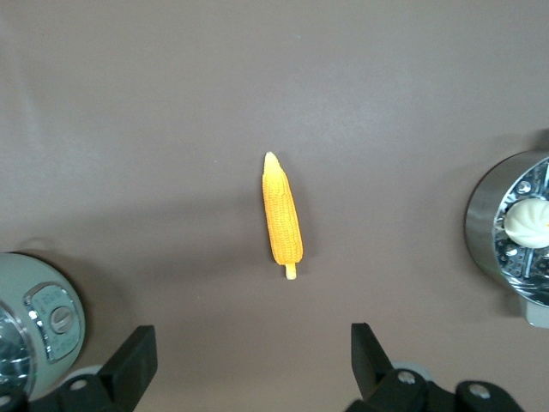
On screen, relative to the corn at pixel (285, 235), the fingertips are lower.
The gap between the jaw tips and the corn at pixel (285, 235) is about 0.363m.
